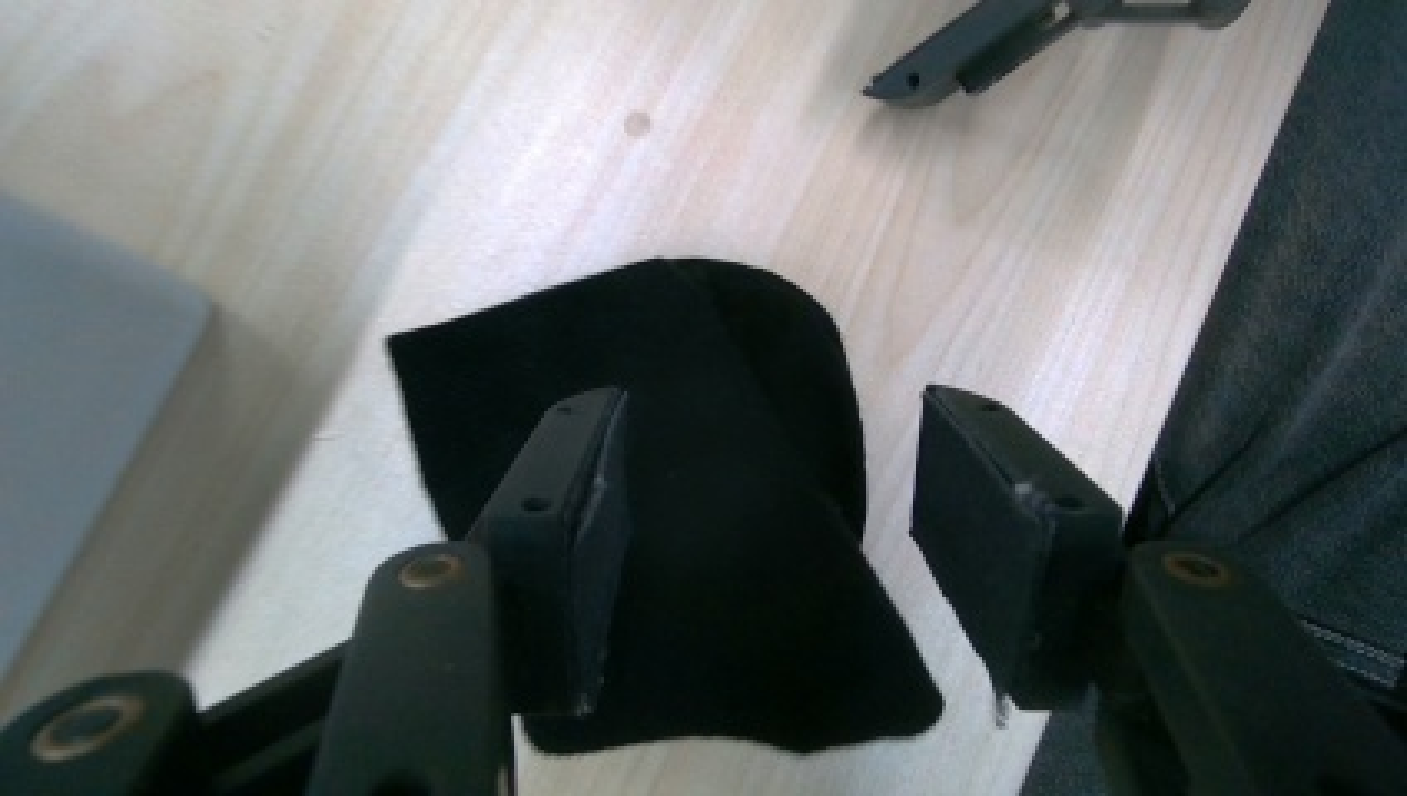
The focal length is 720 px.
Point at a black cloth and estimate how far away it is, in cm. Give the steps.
Location: (764, 655)
Edges: (594, 277), (723, 733)
Apparent span = √((723 − 594)² + (733 − 277)²) = 474 px
Actual span ≈ 10.4 cm
Depth = focal length × actual span / apparent span = 720 × 10.4 / 474 = 15.8 cm
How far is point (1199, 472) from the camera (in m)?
0.306
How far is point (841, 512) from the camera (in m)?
0.164
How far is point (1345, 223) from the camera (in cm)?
26.0
